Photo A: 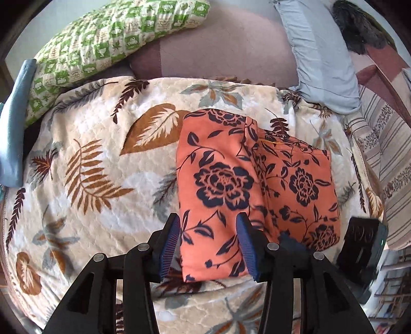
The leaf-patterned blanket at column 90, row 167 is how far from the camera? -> 289 mm
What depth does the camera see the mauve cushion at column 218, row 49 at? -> 364 mm
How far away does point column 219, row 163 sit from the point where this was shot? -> 250 mm
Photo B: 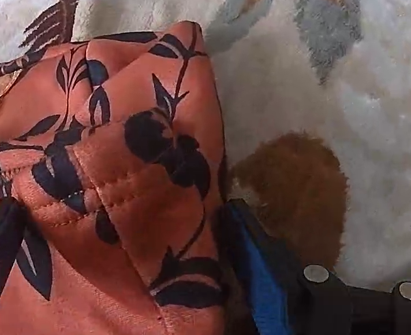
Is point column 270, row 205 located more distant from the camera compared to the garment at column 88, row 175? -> Yep
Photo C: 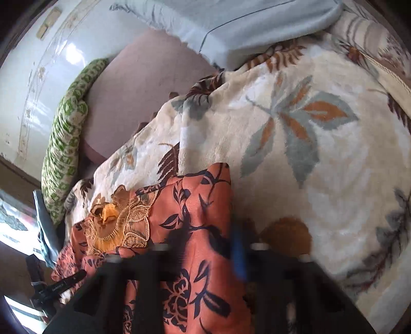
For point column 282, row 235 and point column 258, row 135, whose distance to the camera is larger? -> Point column 258, row 135
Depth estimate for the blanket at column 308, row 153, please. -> 134 mm
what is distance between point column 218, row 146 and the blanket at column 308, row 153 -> 110 mm
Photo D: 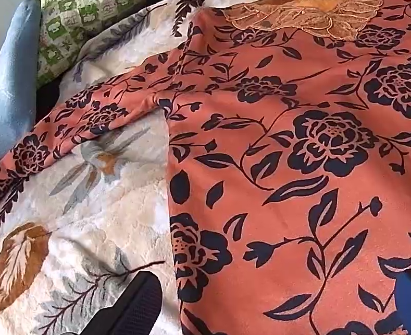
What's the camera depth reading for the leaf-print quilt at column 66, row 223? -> 328 mm
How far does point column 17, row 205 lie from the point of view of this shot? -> 414 mm
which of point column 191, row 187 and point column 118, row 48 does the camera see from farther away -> Point column 118, row 48
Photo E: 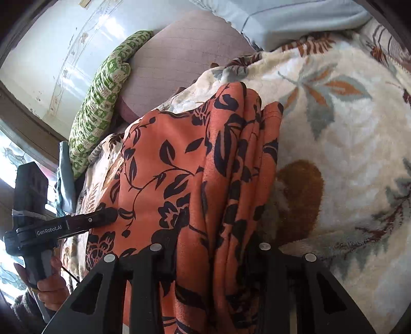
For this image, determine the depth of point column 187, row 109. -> 299 mm
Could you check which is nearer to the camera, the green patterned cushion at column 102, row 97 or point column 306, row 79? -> Point column 306, row 79
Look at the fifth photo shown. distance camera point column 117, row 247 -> 141 mm
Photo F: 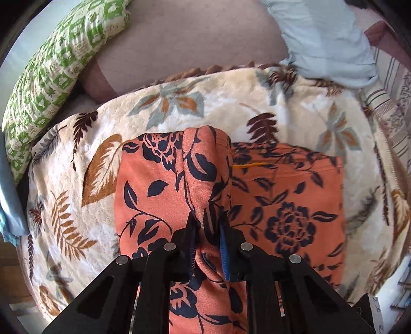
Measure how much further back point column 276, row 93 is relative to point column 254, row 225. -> 74 mm
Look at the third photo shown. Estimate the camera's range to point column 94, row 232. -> 258 mm
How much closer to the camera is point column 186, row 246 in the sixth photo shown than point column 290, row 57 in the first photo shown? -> 292 mm
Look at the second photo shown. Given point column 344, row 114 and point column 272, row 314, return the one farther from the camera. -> Point column 344, row 114
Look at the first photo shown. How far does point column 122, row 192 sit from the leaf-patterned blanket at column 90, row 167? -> 110 mm
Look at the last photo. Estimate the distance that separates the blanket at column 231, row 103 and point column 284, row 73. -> 172 mm
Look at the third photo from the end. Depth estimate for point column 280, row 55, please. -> 337 mm
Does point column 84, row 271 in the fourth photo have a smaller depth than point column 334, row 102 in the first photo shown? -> Yep
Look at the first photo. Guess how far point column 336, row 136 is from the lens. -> 448 mm
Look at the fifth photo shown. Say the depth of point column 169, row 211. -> 140 mm
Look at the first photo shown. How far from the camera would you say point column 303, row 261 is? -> 66 mm
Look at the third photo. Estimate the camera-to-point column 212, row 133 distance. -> 213 mm
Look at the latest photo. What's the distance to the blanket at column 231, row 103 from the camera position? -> 299 mm
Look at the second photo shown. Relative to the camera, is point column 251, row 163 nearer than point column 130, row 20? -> Yep
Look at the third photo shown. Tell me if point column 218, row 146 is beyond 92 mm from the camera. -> Yep
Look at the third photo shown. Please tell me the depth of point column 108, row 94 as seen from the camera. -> 327 mm
